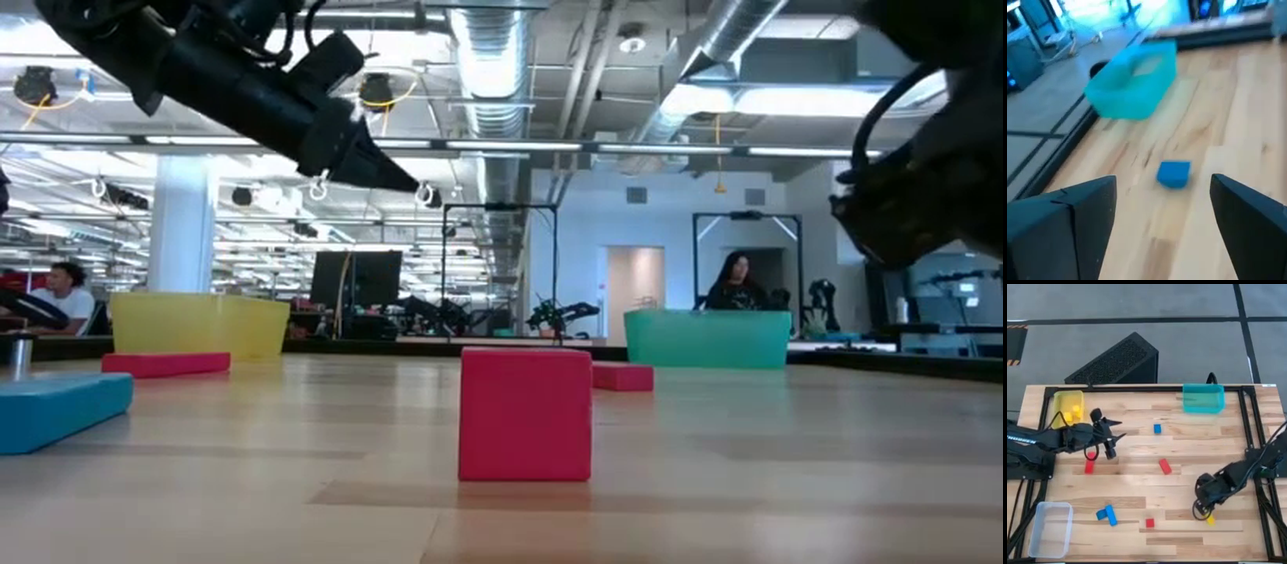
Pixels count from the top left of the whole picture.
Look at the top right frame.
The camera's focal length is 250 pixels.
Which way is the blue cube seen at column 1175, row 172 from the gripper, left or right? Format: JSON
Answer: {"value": "right"}
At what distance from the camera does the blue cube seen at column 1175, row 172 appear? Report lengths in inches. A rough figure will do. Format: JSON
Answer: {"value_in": 12}
